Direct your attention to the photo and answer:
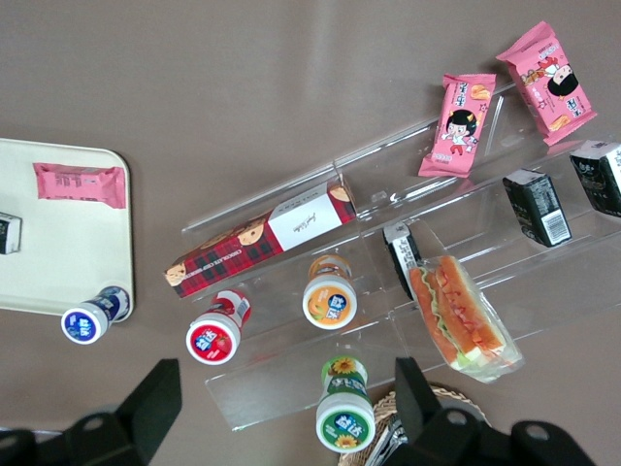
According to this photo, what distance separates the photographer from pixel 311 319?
0.383 meters

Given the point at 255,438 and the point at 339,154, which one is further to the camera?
the point at 255,438

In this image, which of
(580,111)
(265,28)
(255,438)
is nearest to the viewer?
(580,111)

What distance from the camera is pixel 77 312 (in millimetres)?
506

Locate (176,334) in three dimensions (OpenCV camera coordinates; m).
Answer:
(-0.222, 0.161, 0.595)

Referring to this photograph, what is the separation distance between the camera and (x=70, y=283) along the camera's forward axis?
583 mm

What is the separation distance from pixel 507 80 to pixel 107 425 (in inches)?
20.90

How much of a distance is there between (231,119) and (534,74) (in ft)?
1.197

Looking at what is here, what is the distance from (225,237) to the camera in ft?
1.458

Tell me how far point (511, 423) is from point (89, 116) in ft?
2.585

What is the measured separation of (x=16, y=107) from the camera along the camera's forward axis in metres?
0.515

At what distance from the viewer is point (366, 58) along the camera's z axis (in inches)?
18.52

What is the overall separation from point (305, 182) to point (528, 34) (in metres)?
0.310

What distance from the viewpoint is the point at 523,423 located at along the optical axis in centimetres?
9.5

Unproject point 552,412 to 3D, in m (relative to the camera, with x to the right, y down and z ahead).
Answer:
(0.376, 0.283, 0.585)

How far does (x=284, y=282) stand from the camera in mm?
519

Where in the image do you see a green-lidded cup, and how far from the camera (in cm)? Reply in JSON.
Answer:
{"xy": [343, 408], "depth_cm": 33.8}

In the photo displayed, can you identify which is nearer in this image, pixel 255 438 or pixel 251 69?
pixel 251 69
